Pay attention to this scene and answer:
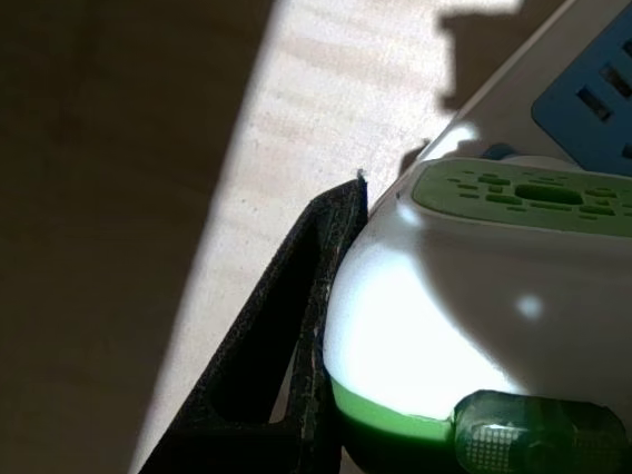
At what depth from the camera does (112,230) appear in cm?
22.0

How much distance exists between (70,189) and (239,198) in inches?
2.03

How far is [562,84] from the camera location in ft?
0.438

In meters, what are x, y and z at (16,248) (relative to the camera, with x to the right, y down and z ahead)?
(-0.086, 0.004, 0.231)

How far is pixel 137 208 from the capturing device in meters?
0.216

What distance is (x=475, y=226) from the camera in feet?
0.273

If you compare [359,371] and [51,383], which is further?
[51,383]

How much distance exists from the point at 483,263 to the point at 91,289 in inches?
6.61

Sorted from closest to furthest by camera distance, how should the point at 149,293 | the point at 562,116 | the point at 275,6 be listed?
the point at 562,116, the point at 275,6, the point at 149,293

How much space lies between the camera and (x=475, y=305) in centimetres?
7.7

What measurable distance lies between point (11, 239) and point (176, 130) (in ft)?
0.205

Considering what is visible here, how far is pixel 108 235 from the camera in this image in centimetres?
22.1

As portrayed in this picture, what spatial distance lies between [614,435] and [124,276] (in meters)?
0.172

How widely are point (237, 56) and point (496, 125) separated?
0.088 m

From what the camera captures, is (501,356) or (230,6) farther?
(230,6)

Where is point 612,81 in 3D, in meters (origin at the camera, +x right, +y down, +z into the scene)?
(0.057, -0.030, 0.131)

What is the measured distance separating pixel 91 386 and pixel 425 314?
17.3 cm

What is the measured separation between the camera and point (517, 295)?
7.7 cm

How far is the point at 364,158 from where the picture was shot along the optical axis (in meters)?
0.191

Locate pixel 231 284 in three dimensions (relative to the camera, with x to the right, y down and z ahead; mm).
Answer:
(-22, 13, 210)

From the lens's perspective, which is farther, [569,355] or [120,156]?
[120,156]

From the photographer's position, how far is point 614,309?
0.074 meters

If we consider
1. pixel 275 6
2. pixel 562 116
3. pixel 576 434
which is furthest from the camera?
pixel 275 6
